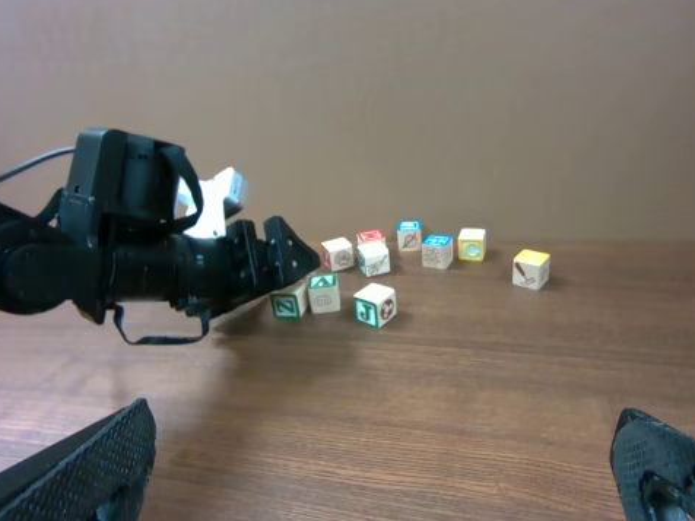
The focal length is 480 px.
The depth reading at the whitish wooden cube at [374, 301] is 45.5 cm.
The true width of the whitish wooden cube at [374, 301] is 4.0 cm.
